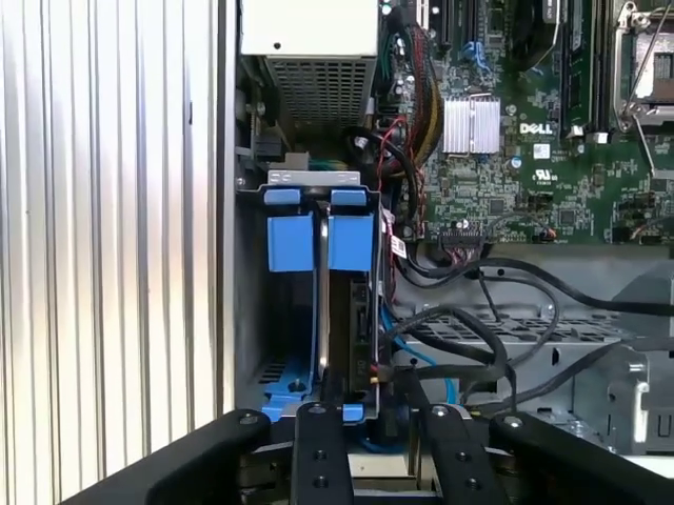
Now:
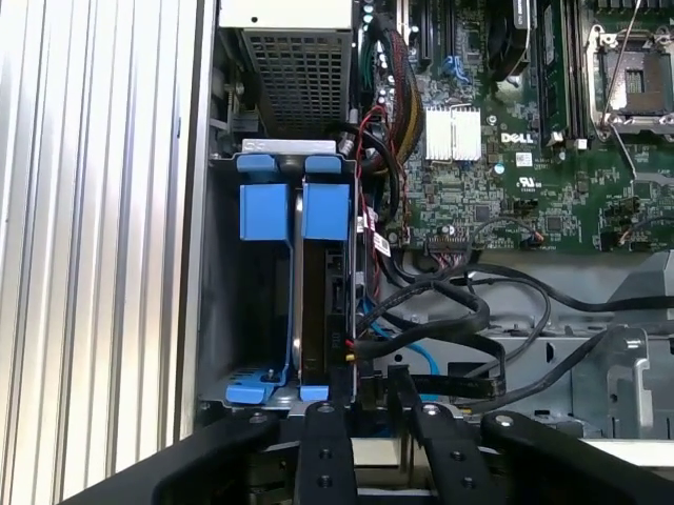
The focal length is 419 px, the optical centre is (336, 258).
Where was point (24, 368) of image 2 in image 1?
[59, 354]
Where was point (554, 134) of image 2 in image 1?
[574, 127]
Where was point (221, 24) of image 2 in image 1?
[243, 51]
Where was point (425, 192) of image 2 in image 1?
[441, 185]
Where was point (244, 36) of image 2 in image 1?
[267, 61]
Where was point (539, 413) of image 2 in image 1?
[542, 411]
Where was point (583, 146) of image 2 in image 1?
[603, 141]
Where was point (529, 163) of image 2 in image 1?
[546, 155]
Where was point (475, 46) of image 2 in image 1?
[498, 28]
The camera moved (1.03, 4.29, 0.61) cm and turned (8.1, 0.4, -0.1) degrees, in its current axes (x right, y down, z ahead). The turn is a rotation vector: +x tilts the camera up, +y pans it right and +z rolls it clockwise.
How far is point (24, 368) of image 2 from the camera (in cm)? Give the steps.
In image 1: (59, 354)
Lens distortion: small
Without the rotation = (59, 354) rotated by (-8.1, -0.4, 0.1) degrees = (42, 419)
Parallax in y = 419 − 368 = 51 px
Pixels from centre = 419 − 258 = 161 px
Depth = (focal length × move down − pixels from centre × move ahead) / parallax = (419 × 4.29 − 161 × 0.61) / 51 = (1797.51 − 98.21) / 51 = 1699.3 / 51 = 33.3 cm
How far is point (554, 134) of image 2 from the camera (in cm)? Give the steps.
In image 1: (574, 127)
Lens distortion: small
Without the rotation = (574, 127) rotated by (-8.1, -0.4, 0.1) degrees = (563, 190)
Parallax in y = 190 − 134 = 56 px
Pixels from centre = 190 − 258 = -68 px
Depth = (focal length × move down − pixels from centre × move ahead) / parallax = (419 × 4.29 − (-68) × 0.61) / 56 = (1797.51 − (-41.48)) / 56 = 1838.99 / 56 = 32.8 cm
